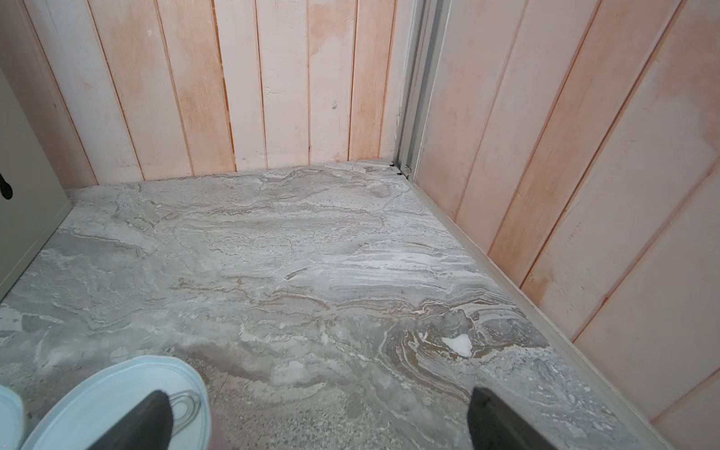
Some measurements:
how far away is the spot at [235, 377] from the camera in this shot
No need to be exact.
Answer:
20 cm
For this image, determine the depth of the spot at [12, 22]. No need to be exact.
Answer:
30 cm
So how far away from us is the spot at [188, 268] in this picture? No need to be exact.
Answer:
27 cm
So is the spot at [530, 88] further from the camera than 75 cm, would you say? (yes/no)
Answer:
No
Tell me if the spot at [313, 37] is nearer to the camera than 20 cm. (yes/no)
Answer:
No
